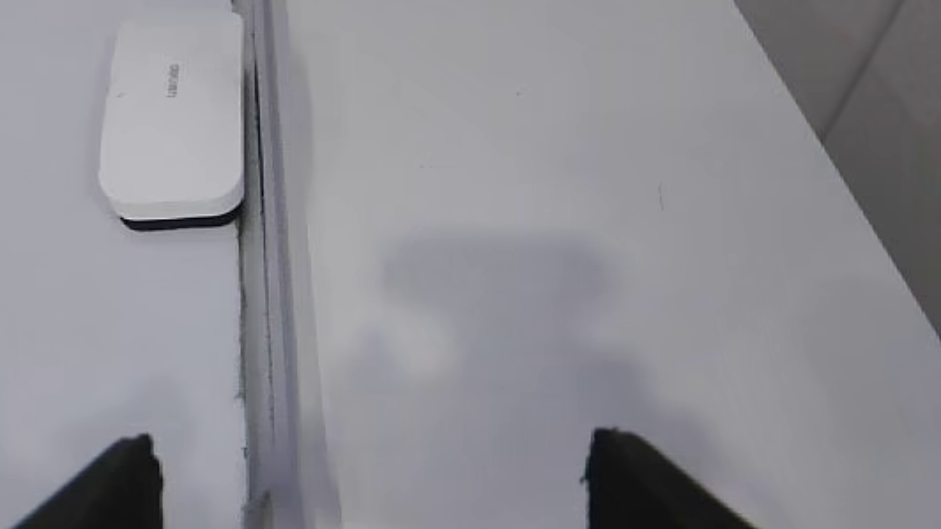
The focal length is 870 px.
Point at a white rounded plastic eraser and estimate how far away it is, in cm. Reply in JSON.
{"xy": [172, 142], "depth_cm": 38.6}
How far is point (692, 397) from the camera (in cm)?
36.4
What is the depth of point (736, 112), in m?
0.468
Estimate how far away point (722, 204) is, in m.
0.428
